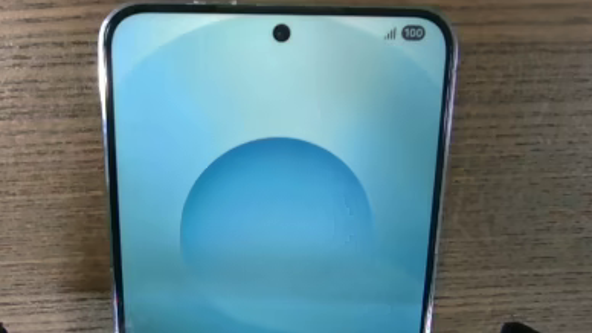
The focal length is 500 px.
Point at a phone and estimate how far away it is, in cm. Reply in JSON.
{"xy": [278, 104], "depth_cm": 9.9}
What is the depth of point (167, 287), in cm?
10.6
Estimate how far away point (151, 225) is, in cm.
10.3
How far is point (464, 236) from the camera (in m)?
0.117
